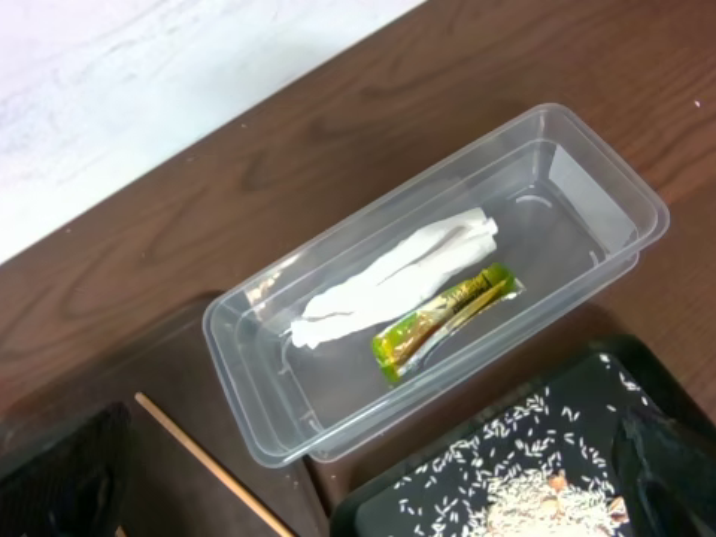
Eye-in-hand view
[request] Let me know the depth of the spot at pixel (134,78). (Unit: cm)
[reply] Approximately 46.4 centimeters
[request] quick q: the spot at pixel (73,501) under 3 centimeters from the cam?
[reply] Nope
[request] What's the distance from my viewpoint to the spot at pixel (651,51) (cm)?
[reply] Approximately 47.0 centimeters
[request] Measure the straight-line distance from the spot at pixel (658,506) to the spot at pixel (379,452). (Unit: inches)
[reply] Approximately 13.3 inches
